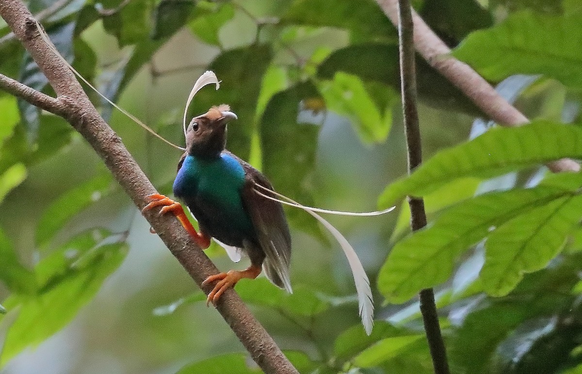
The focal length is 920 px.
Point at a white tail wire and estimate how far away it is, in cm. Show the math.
Pixel: (351, 260)
Opposite edges: (255, 183), (373, 325)
Span in the image = √((373 − 255)² + (325 − 183)²) = 185 px
Physical span ≈ 16.5 cm
Distance from the camera = focal length × physical span / span in the image = 920 × 16.5 / 185 = 82.1 cm
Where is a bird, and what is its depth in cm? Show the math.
Pixel: (228, 205)
Opposite edges: (189, 121), (291, 292)
Span in the image = √((291 − 189)² + (292 − 121)²) = 199 px
Physical span ≈ 20.4 cm
Distance from the camera = focal length × physical span / span in the image = 920 × 20.4 / 199 = 94.3 cm
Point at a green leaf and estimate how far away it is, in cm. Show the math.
Pixel: (389, 74)
Opposite edges: (331, 54), (481, 113)
Span in the image = √((481 − 331)² + (113 − 54)²) = 161 px
Physical span ≈ 20.3 cm
Distance from the camera = focal length × physical span / span in the image = 920 × 20.3 / 161 = 116.0 cm
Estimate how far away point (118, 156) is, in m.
0.84
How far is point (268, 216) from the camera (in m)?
0.93
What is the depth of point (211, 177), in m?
0.95
